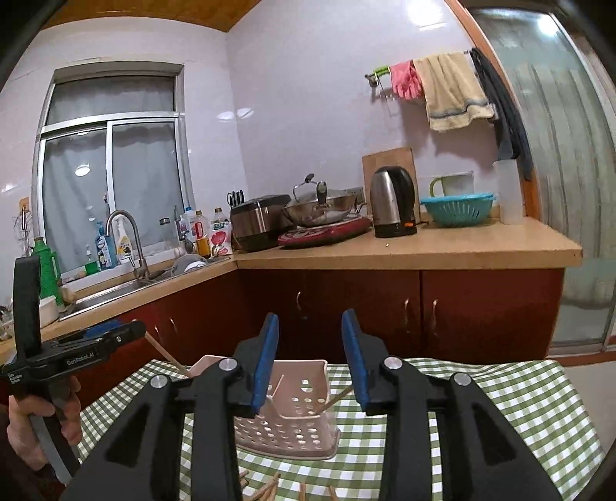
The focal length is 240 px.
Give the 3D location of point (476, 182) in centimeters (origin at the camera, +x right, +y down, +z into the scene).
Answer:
(70.2, -32.7, 77.4)

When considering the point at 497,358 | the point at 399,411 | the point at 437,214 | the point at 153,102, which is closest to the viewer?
the point at 399,411

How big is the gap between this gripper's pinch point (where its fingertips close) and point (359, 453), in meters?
0.263

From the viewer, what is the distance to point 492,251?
0.374m

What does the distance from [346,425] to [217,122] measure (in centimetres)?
189.1

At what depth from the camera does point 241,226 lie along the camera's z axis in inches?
41.45

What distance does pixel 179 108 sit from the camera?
4.183 ft

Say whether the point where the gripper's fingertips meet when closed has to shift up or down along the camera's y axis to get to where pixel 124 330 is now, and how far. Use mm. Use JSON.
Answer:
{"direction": "down", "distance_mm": 29}

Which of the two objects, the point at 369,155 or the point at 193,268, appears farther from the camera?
the point at 369,155

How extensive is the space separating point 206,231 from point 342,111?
0.989 m

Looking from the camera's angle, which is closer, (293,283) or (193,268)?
(293,283)

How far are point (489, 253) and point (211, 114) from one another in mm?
1853

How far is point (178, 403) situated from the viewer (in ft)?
0.208

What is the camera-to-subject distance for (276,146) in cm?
141.1

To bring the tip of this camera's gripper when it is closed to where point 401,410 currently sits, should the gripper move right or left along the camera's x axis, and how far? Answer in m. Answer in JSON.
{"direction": "right", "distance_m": 0.026}

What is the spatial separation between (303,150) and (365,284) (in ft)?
3.258

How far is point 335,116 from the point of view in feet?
3.604

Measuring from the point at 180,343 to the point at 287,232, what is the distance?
0.644 m

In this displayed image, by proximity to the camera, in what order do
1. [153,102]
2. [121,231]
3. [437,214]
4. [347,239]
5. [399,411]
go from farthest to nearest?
[153,102], [121,231], [347,239], [437,214], [399,411]

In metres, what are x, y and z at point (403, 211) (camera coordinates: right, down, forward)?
(0.293, -0.153, 0.686)

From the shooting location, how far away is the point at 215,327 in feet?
2.862

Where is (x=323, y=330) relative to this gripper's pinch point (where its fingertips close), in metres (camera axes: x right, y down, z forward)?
(0.044, 0.191, 0.626)

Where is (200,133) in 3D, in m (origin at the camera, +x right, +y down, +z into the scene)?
(-0.770, -0.899, 1.367)

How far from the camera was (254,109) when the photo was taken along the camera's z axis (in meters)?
1.435

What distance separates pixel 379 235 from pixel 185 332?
0.783 meters

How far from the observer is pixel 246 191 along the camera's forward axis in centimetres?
168.9

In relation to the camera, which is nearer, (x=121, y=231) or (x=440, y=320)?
(x=440, y=320)
